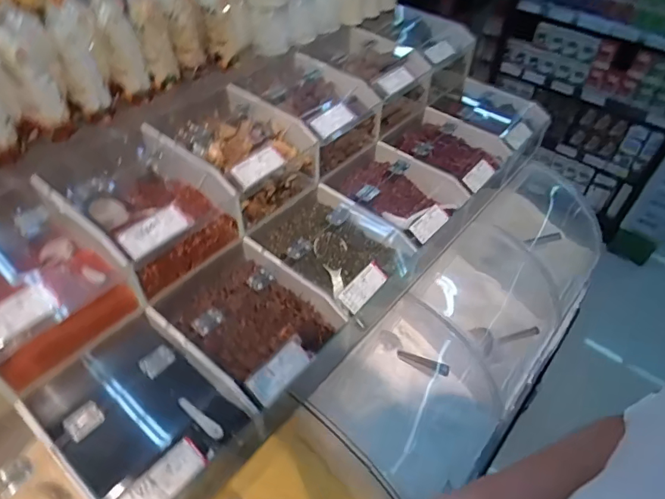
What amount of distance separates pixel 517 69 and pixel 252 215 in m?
1.562

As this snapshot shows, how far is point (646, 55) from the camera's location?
5.007 feet

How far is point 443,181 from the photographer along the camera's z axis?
0.974m

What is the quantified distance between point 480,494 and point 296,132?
2.087 ft

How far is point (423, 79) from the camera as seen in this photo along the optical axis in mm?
1061

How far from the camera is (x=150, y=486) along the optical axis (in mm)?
546

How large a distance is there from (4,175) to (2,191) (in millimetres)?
24

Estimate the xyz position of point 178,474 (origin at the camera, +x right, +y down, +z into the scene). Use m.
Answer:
(-0.187, 0.274, 0.567)

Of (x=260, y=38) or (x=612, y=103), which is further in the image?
(x=612, y=103)

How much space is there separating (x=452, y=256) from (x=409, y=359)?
0.322m

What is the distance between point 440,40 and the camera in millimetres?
1065

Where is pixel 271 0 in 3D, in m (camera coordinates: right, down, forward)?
(-0.126, -0.514, 0.962)

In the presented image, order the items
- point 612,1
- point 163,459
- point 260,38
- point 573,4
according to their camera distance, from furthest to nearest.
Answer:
point 573,4 > point 612,1 > point 260,38 > point 163,459

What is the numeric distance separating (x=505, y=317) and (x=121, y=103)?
932 mm

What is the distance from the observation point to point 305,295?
2.512ft

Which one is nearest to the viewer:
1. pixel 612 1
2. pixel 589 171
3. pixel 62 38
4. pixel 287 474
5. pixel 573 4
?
pixel 62 38

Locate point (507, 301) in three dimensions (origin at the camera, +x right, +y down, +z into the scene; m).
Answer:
(0.401, 0.118, 1.065)

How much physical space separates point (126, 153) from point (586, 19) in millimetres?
1501

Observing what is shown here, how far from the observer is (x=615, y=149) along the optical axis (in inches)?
74.93

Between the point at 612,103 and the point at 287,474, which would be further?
the point at 612,103

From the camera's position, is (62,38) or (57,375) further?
(62,38)

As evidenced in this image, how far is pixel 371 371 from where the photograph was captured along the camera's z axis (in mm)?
871

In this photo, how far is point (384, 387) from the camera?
856 mm
